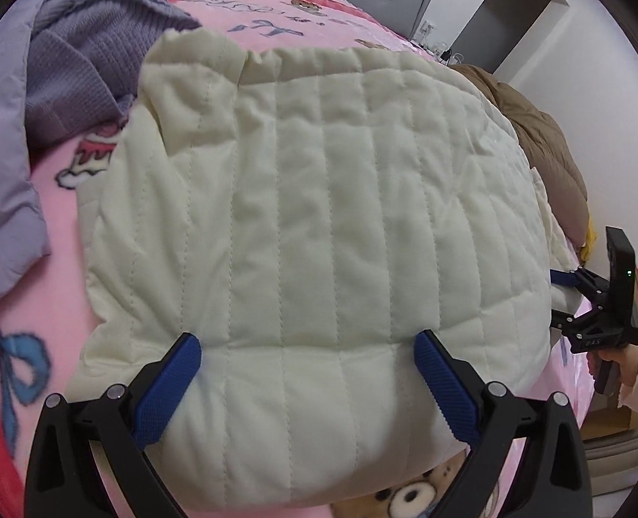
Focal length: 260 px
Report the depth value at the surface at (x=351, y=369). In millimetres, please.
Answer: I'd say 108 mm.
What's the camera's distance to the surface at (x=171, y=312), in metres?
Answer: I'd say 0.104 m.
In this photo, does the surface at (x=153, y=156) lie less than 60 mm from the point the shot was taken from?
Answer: No.
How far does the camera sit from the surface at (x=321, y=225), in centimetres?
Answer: 11.9 cm.
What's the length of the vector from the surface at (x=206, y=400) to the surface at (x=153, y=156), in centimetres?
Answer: About 12.0 cm.
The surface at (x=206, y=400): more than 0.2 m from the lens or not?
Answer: No.
